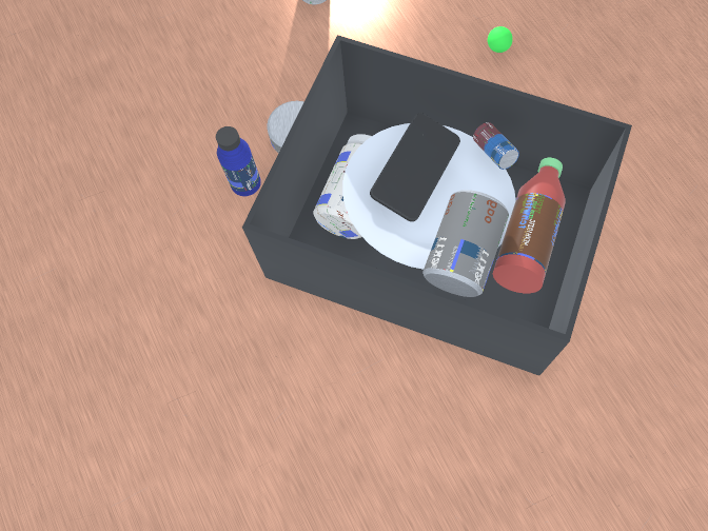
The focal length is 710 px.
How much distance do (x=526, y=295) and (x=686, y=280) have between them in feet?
0.751

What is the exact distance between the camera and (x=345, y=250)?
1007 mm

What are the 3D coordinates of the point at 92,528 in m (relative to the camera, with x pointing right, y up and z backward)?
(-0.322, -0.324, -0.889)

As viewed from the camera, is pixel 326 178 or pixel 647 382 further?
pixel 326 178

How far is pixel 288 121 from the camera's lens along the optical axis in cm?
105.2

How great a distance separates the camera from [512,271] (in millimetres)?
833

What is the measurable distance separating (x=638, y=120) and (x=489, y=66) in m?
0.247

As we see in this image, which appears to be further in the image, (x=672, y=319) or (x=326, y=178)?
(x=326, y=178)

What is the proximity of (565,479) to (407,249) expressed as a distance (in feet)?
1.161

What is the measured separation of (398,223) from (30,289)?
0.526m

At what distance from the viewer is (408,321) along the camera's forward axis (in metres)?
0.933

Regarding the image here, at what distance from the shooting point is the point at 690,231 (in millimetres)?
995

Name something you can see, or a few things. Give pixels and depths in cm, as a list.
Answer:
- phone [415, 168]: 93.0 cm
- bottle [237, 162]: 96.3 cm
- can [466, 243]: 79.9 cm
- battery [495, 145]: 91.3 cm

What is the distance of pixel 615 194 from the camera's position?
1.022m

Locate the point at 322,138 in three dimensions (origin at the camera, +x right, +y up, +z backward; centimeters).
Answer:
(-4.4, 18.2, -101.4)

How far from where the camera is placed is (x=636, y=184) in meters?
1.026

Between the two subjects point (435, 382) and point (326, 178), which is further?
point (326, 178)

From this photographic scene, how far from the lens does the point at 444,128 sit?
957 mm
